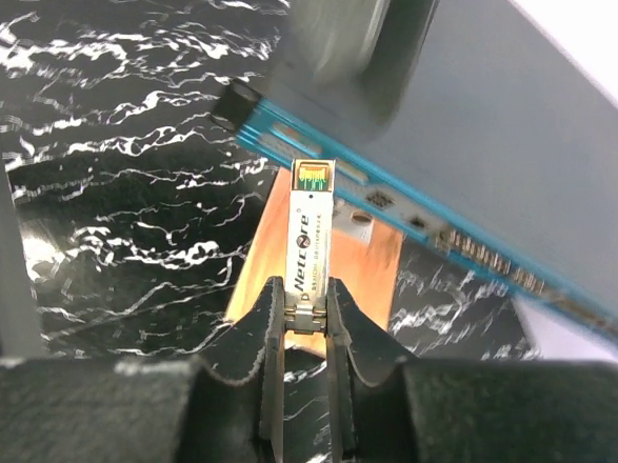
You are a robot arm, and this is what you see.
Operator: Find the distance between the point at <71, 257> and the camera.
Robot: 452 millimeters
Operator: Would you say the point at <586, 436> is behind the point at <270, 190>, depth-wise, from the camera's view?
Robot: No
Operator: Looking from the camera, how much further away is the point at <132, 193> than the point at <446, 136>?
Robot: 216 millimeters
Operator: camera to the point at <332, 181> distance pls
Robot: 129 millimeters
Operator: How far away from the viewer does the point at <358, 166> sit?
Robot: 239 millimeters
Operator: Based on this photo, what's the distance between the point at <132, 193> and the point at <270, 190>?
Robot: 182 millimeters
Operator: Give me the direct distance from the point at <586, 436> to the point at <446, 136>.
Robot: 279 millimeters
